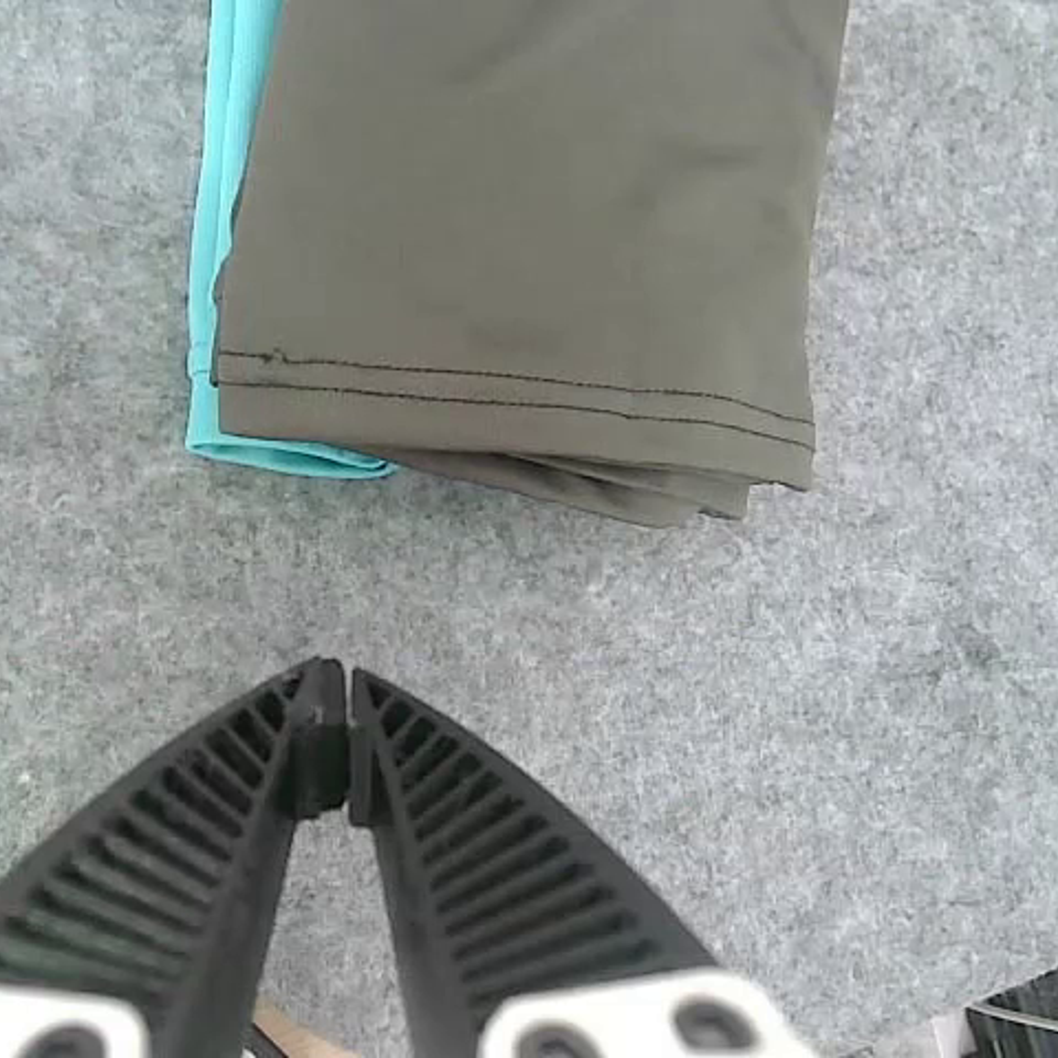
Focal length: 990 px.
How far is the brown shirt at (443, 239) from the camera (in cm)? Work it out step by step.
Physical size ≈ 16.0 cm
Endpoints: (195, 221), (808, 267)
Size in pixels = √((808 - 195)² + (267 - 221)²) = 615 px
Distance = focal length × physical size / size in pixels = 990 × 16.0 / 615 = 25.8 cm
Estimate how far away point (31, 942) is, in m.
0.081
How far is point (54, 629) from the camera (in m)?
0.246
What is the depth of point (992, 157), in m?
0.330
